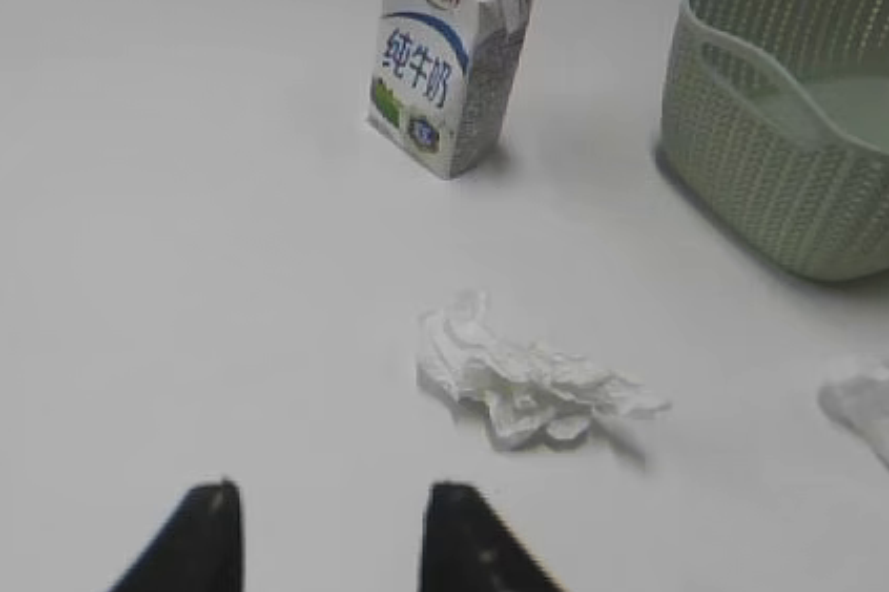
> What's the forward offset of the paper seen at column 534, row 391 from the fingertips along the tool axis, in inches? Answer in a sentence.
The approach-axis offset between the TCP and the paper seen at column 534, row 391 is 9.9 inches.
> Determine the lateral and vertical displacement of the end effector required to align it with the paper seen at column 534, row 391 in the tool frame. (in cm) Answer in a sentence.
In the gripper's own frame, pointing the fingers straight at the paper seen at column 534, row 391 calls for a shift of 8.2 centimetres right and 10.6 centimetres down.
